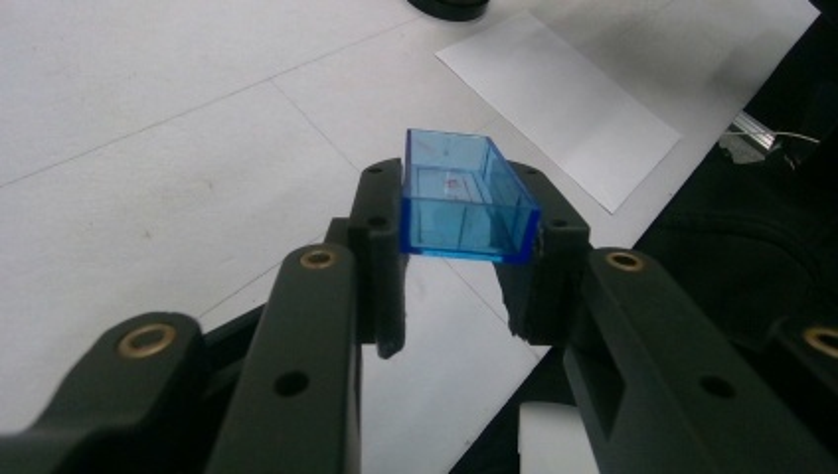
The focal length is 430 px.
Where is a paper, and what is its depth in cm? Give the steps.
Position in the image: (568, 107)
Endpoints: (487, 31), (645, 174)
Span in the image = √((645 − 487)² + (174 − 31)²) = 213 px
Real span ≈ 14.5 cm
Depth = focal length × real span / span in the image = 430 × 14.5 / 213 = 29.3 cm
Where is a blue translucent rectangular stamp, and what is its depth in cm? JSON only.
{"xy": [469, 206], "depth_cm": 9.2}
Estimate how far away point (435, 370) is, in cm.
17.9
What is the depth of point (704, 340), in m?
0.061
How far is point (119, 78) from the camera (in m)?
0.208
